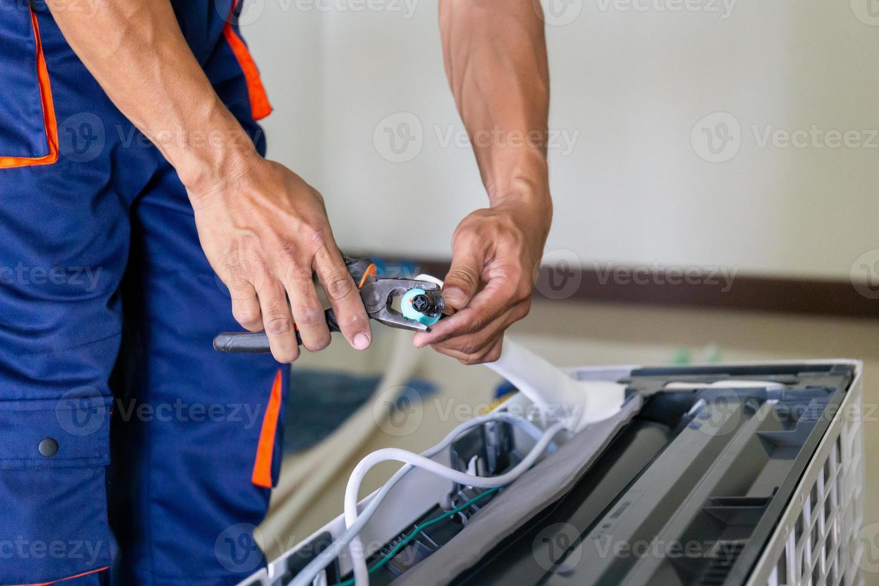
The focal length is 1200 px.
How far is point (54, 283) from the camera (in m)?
0.96
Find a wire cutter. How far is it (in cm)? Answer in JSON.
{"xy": [375, 306], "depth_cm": 90.8}
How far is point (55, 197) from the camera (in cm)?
95.1
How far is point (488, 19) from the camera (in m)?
1.11
